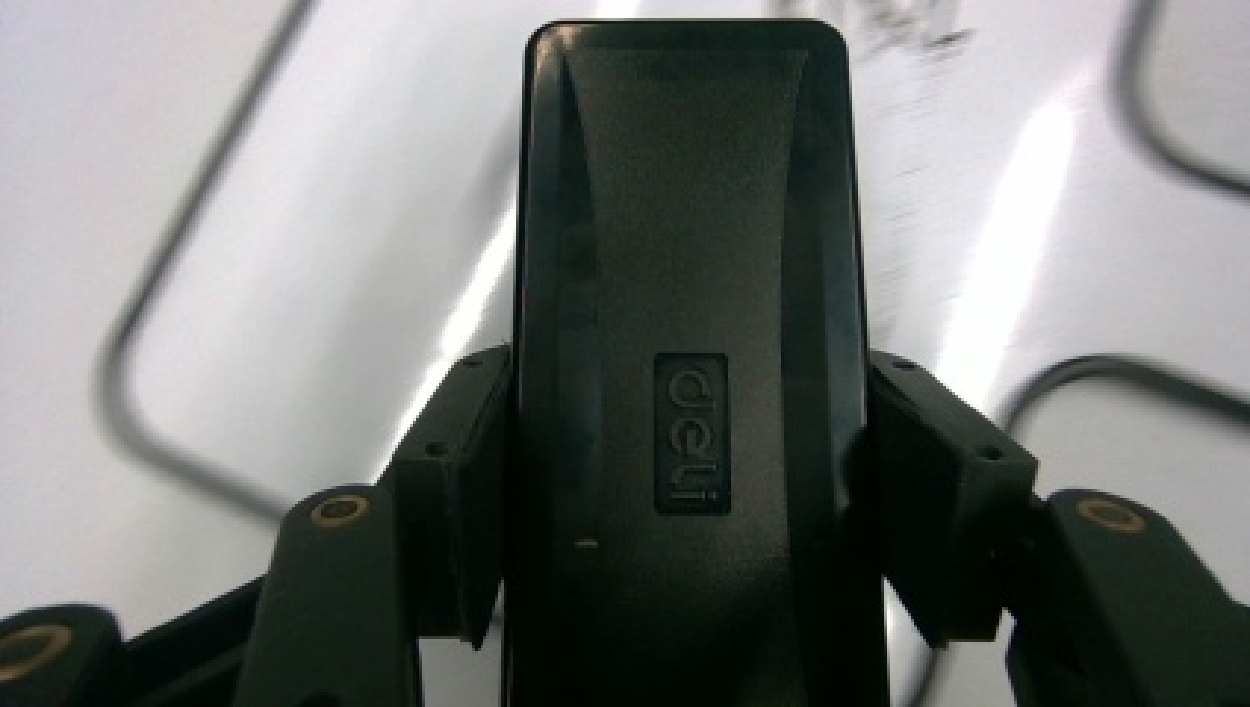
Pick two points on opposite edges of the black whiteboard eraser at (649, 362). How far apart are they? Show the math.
Real size ≈ 4.3 cm
Edges: (517, 364), (865, 361)
Size in pixels = √((865 − 517)² + (364 − 361)²) = 348 px
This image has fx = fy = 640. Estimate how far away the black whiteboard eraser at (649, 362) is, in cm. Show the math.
Depth = focal length × real size ÷ size in pixels = 640 × 4.3 ÷ 348 = 7.9 cm
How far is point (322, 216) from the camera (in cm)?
13.1
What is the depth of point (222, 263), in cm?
13.1
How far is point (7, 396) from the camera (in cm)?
13.2
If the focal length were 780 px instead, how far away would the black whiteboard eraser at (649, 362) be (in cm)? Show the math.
Depth = focal length × real size ÷ size in pixels = 780 × 4.3 ÷ 348 = 9.6 cm
